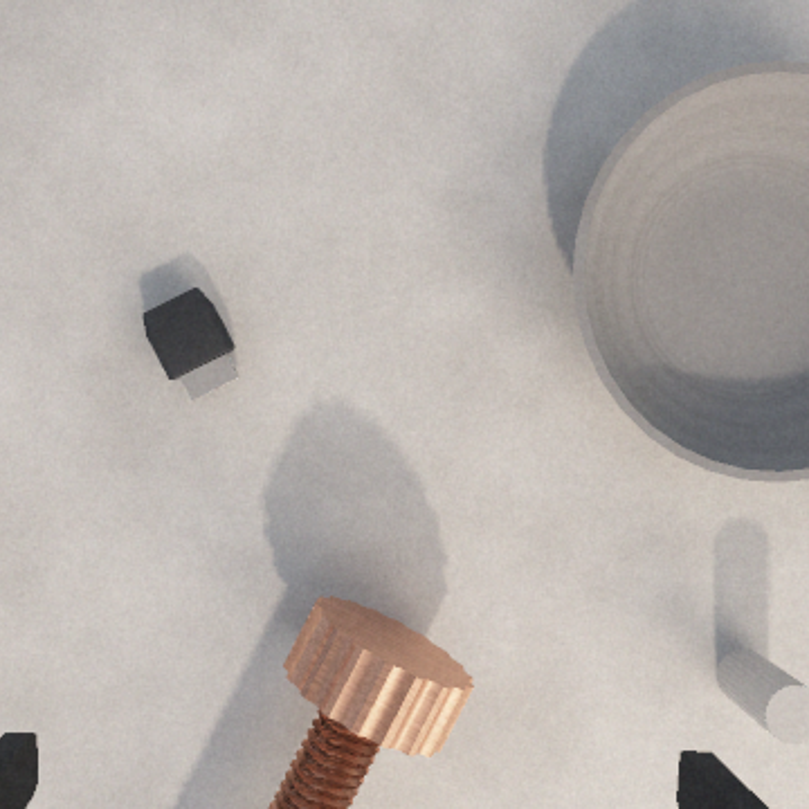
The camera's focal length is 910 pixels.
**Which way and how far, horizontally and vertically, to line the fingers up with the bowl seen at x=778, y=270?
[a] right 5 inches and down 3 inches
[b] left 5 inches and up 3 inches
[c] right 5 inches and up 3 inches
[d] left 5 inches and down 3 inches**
[c]

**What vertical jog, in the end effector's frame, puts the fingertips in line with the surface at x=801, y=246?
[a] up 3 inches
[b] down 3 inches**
[a]

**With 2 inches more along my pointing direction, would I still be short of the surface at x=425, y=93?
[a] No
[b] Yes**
[b]

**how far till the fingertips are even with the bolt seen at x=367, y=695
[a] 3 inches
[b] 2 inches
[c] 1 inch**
[a]

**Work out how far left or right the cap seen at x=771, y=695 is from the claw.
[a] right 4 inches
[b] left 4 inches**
[a]

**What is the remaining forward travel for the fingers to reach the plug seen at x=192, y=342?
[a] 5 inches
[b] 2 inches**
[a]

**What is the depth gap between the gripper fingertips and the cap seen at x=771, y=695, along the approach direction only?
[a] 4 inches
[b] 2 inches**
[a]

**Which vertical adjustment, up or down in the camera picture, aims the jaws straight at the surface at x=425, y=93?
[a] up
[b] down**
[a]

